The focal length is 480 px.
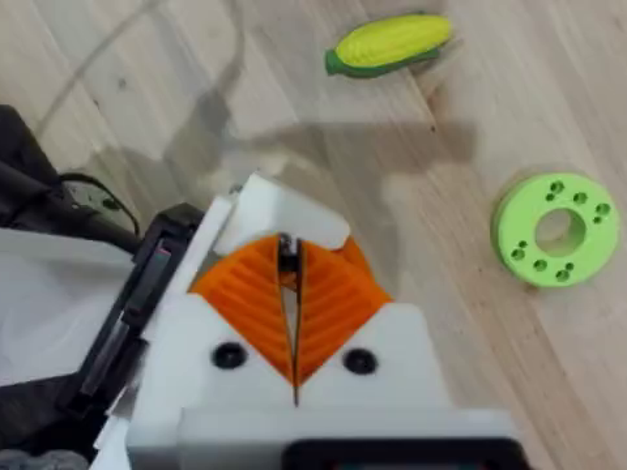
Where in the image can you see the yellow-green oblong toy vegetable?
(388,45)

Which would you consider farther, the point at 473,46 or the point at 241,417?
the point at 473,46

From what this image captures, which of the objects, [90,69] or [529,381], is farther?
[529,381]

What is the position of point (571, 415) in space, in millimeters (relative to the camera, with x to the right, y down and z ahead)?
(220, 155, 425)

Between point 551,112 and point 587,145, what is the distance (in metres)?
0.04

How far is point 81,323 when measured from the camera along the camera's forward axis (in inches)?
7.43

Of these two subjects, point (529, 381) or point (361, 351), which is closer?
point (361, 351)

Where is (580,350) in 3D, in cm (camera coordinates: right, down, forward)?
(22.3, 9.7, 41.4)

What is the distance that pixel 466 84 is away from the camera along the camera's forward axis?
37.7 centimetres

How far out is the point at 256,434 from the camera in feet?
0.33

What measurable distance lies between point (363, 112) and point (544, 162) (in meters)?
0.15

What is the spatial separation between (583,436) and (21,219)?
0.46 metres

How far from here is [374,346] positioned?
131 millimetres

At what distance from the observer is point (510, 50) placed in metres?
0.37

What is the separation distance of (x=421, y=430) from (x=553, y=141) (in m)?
0.35

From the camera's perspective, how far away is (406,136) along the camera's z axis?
384mm

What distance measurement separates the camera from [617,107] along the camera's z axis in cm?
37.9

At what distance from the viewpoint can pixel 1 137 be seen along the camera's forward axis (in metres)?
0.37
